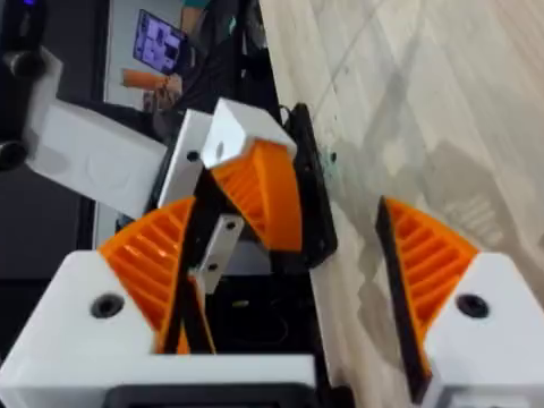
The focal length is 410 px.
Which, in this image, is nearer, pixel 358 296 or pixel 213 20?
pixel 358 296

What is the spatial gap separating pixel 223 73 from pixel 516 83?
636mm

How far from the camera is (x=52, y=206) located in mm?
1855

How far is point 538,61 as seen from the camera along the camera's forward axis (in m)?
0.242

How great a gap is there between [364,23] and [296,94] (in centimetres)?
15.3

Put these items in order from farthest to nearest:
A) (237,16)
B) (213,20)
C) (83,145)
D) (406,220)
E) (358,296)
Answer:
(213,20) > (237,16) > (358,296) > (83,145) > (406,220)

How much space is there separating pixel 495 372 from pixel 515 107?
0.220m

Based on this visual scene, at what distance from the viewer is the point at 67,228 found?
1.884m

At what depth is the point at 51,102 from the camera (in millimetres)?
282

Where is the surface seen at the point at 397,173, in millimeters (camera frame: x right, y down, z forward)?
(108, -26, 355)

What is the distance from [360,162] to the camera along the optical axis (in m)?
0.405

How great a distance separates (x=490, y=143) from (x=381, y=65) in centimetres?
14.9

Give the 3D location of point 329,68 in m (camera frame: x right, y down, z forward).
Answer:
(0.066, -0.155, 0.471)

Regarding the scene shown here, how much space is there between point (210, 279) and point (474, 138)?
0.217 meters

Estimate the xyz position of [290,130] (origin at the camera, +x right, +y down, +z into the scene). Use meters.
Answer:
(0.024, -0.095, 0.534)

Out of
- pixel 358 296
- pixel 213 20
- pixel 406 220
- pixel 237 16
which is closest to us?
pixel 406 220

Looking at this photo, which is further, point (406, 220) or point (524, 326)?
point (406, 220)

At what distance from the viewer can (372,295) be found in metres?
0.377

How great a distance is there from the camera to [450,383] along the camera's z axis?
0.087m

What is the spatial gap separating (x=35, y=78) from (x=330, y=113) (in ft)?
0.956

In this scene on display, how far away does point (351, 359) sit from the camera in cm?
40.0

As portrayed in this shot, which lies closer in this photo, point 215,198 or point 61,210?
point 215,198

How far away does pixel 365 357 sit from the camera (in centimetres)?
38.0
